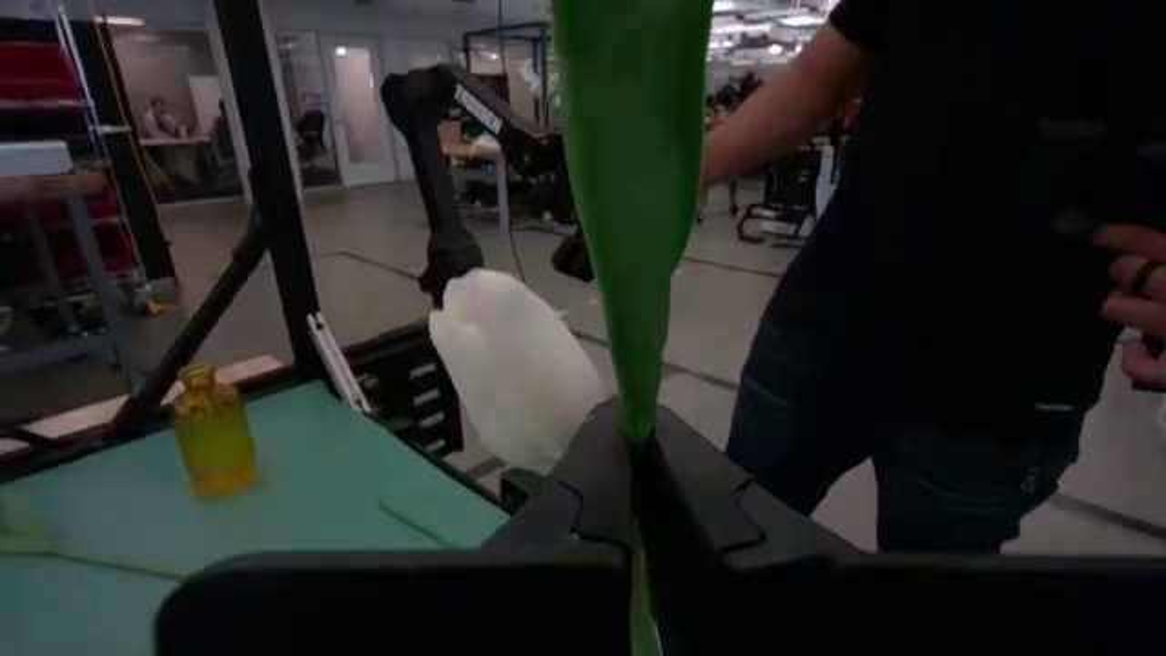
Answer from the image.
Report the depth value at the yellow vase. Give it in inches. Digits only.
22.5

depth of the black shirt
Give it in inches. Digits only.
22.6

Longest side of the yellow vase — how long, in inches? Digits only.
5.3

